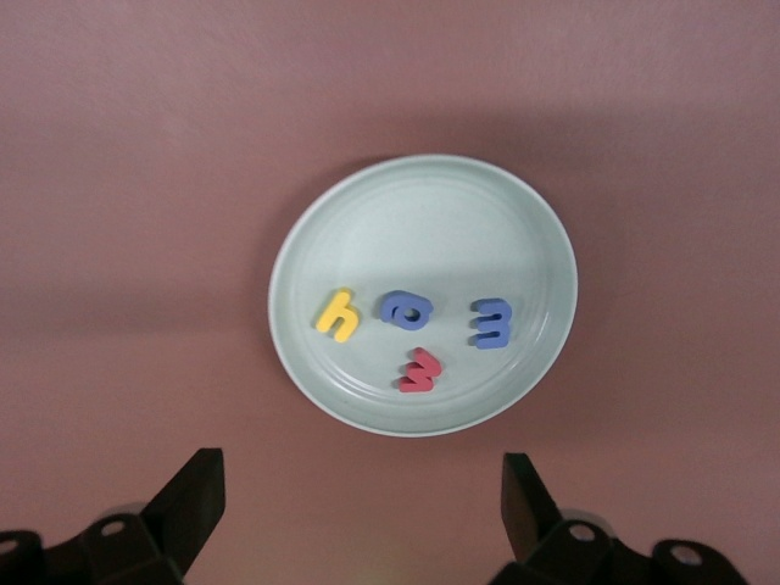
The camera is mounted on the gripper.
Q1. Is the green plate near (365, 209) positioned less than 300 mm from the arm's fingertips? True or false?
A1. true

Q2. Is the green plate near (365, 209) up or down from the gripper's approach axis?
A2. up

